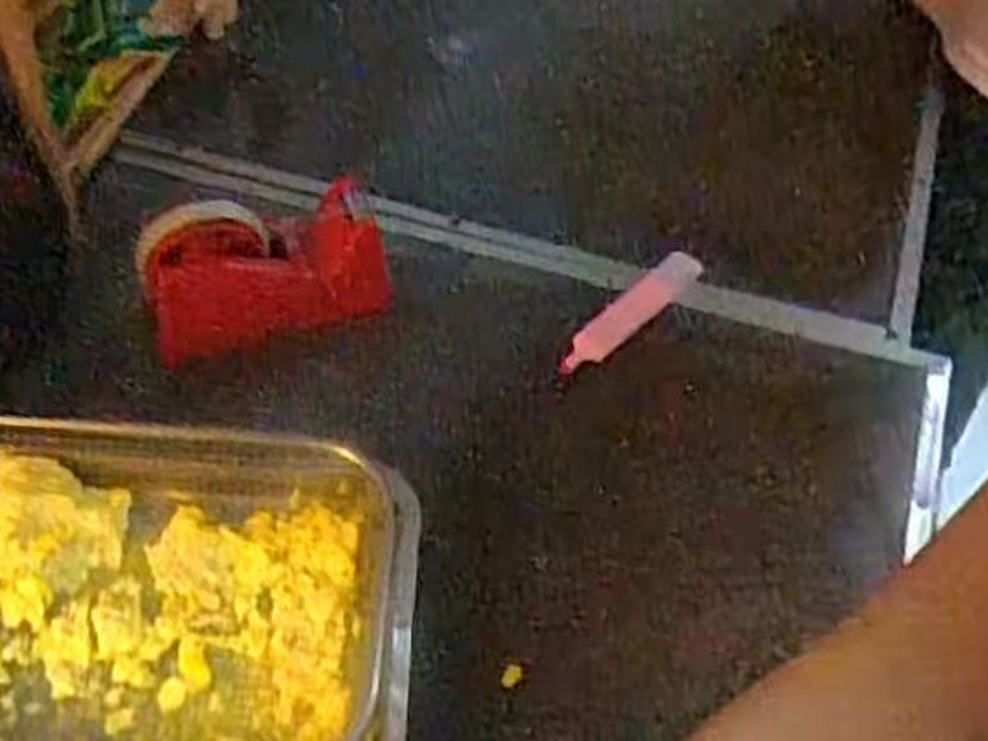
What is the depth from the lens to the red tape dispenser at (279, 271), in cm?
74.7
